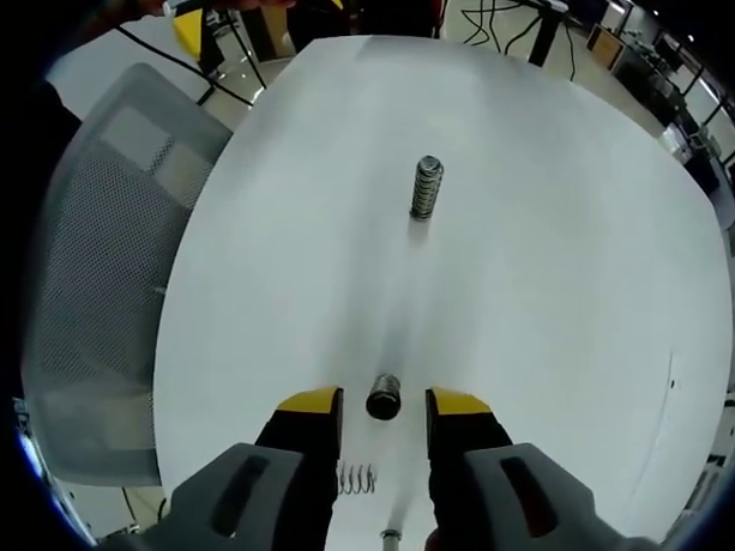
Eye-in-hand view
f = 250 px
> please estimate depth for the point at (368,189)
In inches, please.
7.6 in.
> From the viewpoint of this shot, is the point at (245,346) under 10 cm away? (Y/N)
N.
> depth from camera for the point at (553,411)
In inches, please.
5.3 in.
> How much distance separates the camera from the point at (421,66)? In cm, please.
24.3 cm.
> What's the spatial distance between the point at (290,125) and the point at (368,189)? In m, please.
0.126 m.
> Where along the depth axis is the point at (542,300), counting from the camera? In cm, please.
15.8 cm.
